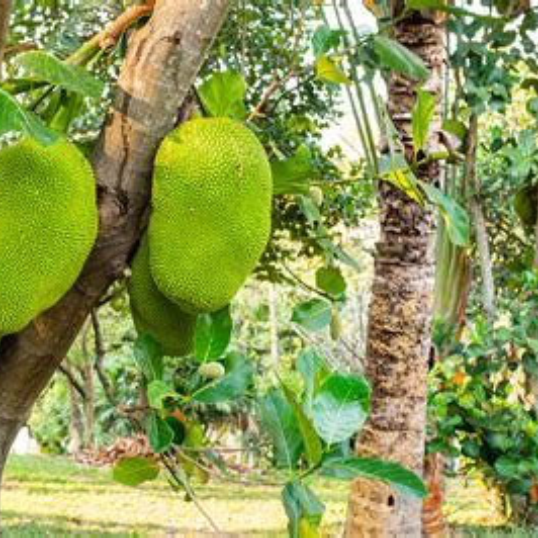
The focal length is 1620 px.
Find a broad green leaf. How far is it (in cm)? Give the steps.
Position in the image: (381, 474)
Edge pixels: (328, 462), (425, 488)
Span in pixels = √((425 - 328)² + (488 - 462)²) = 100 px
True span ≈ 15.8 cm
Distance = focal length × true span / span in pixels = 1620 × 15.8 / 100 = 256.0 cm
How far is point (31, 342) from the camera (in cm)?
279.5
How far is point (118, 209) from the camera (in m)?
2.76
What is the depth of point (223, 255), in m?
2.74
